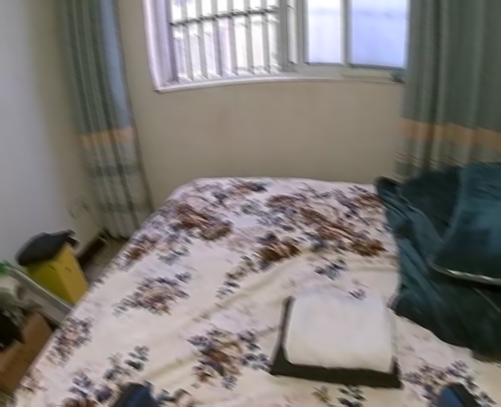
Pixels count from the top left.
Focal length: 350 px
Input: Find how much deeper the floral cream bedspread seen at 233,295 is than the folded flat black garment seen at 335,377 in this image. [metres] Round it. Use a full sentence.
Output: Taking the folded flat black garment seen at 335,377 as the reference, the floral cream bedspread seen at 233,295 is farther away by 0.3 m.
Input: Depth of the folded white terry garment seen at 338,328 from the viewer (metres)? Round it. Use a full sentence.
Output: The distance from the camera to the folded white terry garment seen at 338,328 is 0.7 m.
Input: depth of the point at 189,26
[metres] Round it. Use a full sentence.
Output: From the lens, the point at 189,26 is about 1.9 m away.
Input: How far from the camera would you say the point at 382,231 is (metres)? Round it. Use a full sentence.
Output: The point at 382,231 is at a depth of 1.2 m.
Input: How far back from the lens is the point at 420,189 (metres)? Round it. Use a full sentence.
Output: Relative to the camera, the point at 420,189 sits at a depth of 1.2 m.
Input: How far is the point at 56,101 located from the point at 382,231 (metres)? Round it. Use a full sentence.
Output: From the point at 56,101 to the point at 382,231 it is 2.0 m.
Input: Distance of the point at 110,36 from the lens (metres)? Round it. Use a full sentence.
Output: From where the picture was taken, the point at 110,36 is about 1.7 m away.
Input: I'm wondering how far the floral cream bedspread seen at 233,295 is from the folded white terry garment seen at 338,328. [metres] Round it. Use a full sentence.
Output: A straight line from the folded white terry garment seen at 338,328 to the floral cream bedspread seen at 233,295 would be 0.3 m long.
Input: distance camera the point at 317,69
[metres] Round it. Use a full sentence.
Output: The point at 317,69 lies at roughly 1.7 m from the camera.
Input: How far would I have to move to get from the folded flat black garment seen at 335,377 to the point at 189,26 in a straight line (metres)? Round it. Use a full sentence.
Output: The segment joining the folded flat black garment seen at 335,377 and the point at 189,26 has a length of 2.0 m.
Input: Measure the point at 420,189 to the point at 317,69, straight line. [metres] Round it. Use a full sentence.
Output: distance from the point at 420,189 to the point at 317,69 is roughly 0.9 m
